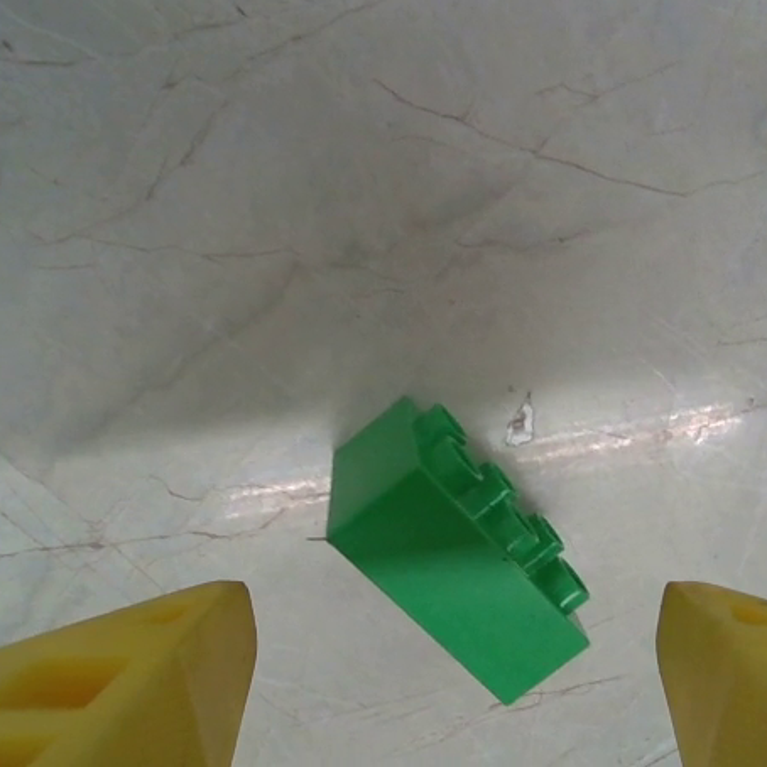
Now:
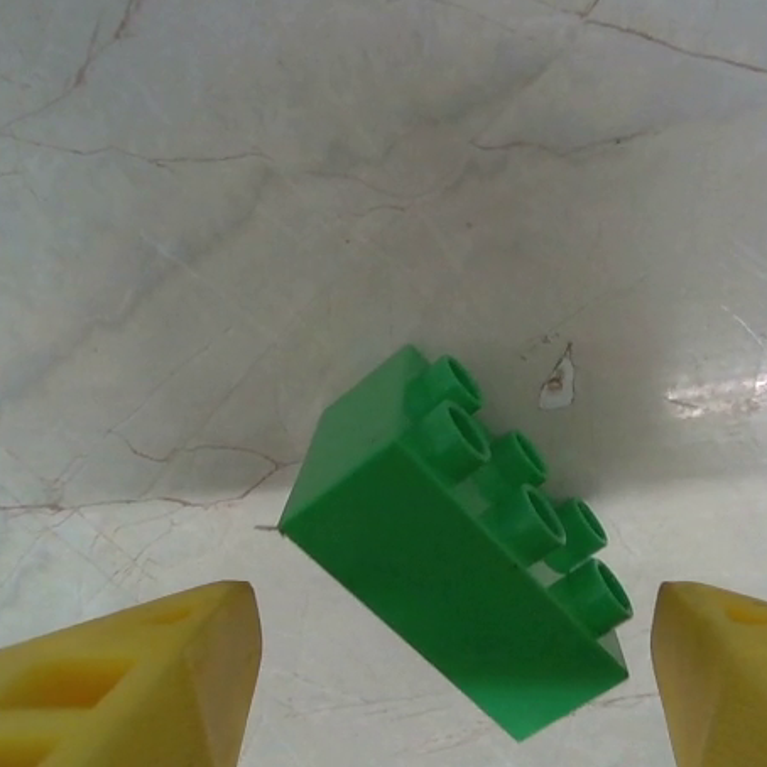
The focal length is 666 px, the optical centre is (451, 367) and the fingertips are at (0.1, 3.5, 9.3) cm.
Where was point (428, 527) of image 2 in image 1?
[441, 532]
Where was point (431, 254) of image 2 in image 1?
[423, 325]
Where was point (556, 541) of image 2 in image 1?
[534, 541]
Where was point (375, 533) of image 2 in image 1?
[401, 538]
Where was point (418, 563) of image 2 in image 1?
[433, 561]
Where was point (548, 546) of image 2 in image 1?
[529, 545]
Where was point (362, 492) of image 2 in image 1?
[392, 506]
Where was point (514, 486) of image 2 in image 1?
[499, 501]
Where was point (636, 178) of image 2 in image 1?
[576, 266]
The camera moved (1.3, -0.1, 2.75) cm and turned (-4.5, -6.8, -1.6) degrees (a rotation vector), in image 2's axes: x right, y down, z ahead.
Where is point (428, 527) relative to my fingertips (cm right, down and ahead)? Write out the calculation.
Same point in image 1: (441, 532)
Lens distortion: small
Corrected for the turn = (441, 532) rotated by (4.5, 6.8, 1.6) degrees = (516, 479)
Shift in x = 516 - 428 = 88 px
Pixels from centre = 516 - 451 = 65 px
Depth = (focal length · move right - pixels from centre · move ahead) / shift = (666 · 1.3 - 65 · 2.75) / 88 = (865.8 - 178.75) / 88 = 687.05 / 88 = 7.8 cm
Right of the camera = (x - centre x) · depth / focal length = (428 - 451) · 7.8 / 666 = -0.3 cm
Down from the camera = (y - centre y) · depth / focal length = (527 - 367) · 7.8 / 666 = 1.9 cm
From the fingertips = (right, down, depth) - fingertips = (-0.3, 1.9, 7.8) - (0.1, 3.5, 9.3) = (-0.4, -1.6, -1.5) cm
Between the fingers? no
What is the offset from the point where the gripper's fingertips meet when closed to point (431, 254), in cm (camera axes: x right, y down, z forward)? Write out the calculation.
Same point in image 1: (423, 325)
Lens distortion: small
Corrected for the turn = (423, 325) rotated by (4.5, 6.8, 1.6) degrees = (504, 272)
Shift in x = 504 - 431 = 73 px
Pixels from centre = 504 - 451 = 53 px
Depth = (focal length · move right - pixels from centre · move ahead) / shift = (666 · 1.3 - 53 · 2.75) / 73 = (865.8 - 145.75) / 73 = 720.05 / 73 = 9.9 cm
Right of the camera = (x - centre x) · depth / focal length = (431 - 451) · 9.9 / 666 = -0.3 cm
Down from the camera = (y - centre y) · depth / focal length = (254 - 367) · 9.9 / 666 = -1.7 cm
From the fingertips = (right, down, depth) - fingertips = (-0.3, -1.7, 9.9) - (0.1, 3.5, 9.3) = (-0.4, -5.2, 0.6) cm
Between the fingers? no
